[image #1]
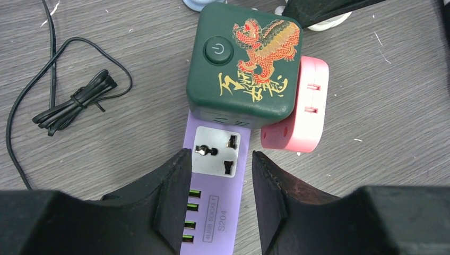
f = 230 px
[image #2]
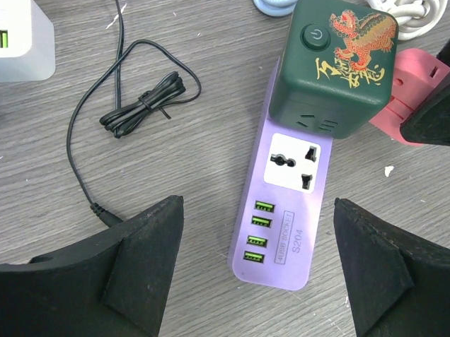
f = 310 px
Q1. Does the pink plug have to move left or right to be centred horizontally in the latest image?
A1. Left.

